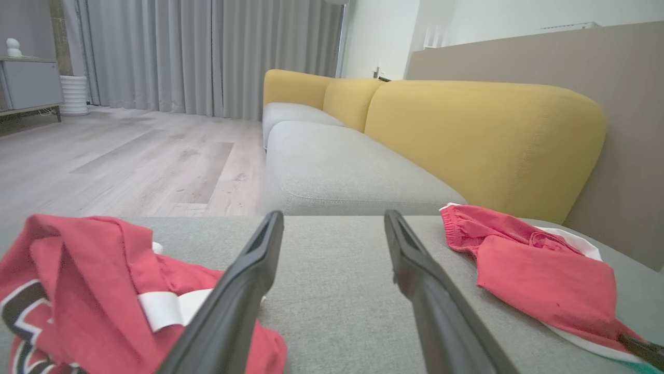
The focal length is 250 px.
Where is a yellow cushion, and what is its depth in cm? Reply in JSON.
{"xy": [506, 138], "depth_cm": 69.4}
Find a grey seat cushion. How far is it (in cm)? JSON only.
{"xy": [337, 174], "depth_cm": 66.9}
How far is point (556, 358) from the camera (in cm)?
21.8
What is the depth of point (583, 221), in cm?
75.0
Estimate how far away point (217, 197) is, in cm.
121.9
